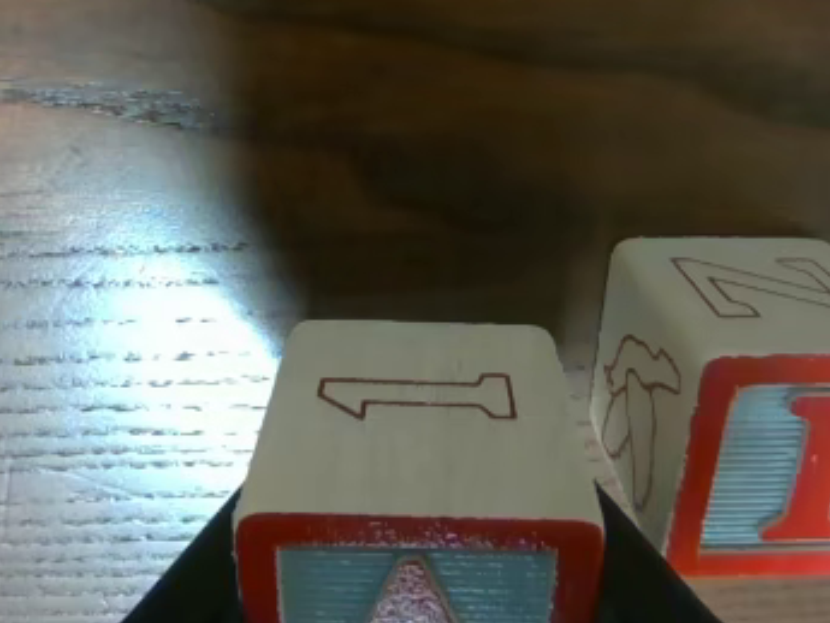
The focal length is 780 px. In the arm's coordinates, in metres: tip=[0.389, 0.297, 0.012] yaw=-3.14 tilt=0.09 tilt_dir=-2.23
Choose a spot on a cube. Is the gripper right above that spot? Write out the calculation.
Cube: pixel (778, 405)
Spot straight below the gripper: (402, 535)
Error right in the picture ≈ 0.038 m
Error up in the picture ≈ 0.023 m
Picture right, in the arm's axes = (cos(yaw), sin(yaw)) = (cos(-3.14), sin(-3.14)) = (-1.000, -0.002)
Picture up, in the arm's axes = (-sin(yaw), cos(yaw)) = (0.002, -1.000)
Move = error right · picture right + error up · picture up = 0.038 · (-1.000, -0.002) + 0.023 · (0.002, -1.000) = (-0.038, -0.023) m
New position = tip + move = (0.389, 0.297) + (-0.038, -0.023) = (0.351, 0.274) m
Length of the move = √((-0.038)² + (-0.023)²) = 0.044 m
Lined up (within 0.02 m)? 0.044 ≥ 0.02, so no
